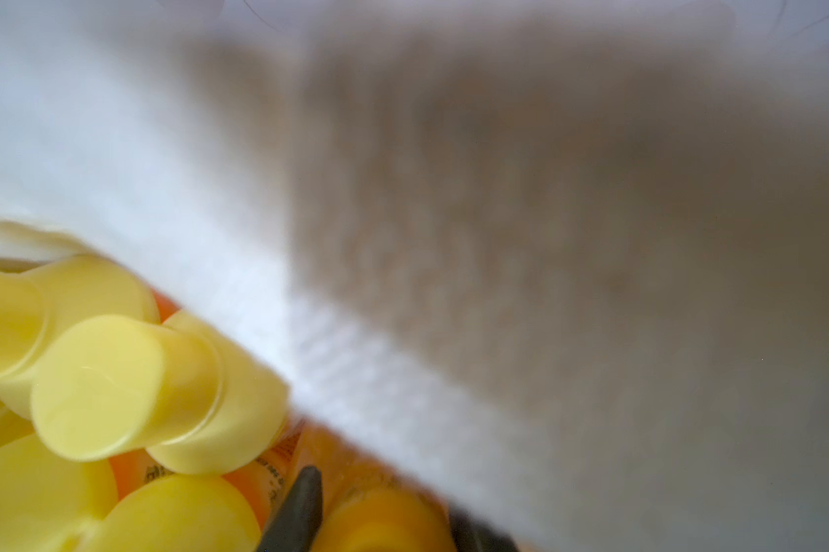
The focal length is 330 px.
Prompt: From the wrist camera view, how far is the amber bottle at (380, 544) from the fingertips? Report lengths in inches.
Response: 1.2

